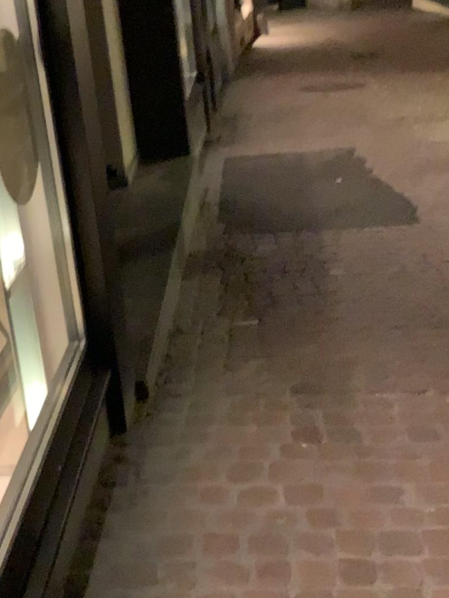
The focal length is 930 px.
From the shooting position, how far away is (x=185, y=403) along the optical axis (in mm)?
2979

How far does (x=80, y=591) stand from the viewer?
2144 millimetres

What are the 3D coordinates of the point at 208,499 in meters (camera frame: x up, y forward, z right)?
(-0.51, 2.45, -0.04)

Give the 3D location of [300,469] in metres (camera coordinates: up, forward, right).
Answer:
(-0.45, 2.56, 0.20)

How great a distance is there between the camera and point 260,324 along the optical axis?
359 cm

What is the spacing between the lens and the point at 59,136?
2458 millimetres

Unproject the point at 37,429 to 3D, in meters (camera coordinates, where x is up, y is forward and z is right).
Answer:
(-0.30, 2.16, -0.43)

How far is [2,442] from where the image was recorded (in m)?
2.81

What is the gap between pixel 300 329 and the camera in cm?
352

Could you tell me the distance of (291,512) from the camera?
7.78 feet

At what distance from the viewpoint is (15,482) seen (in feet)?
6.73

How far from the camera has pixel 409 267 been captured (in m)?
4.11
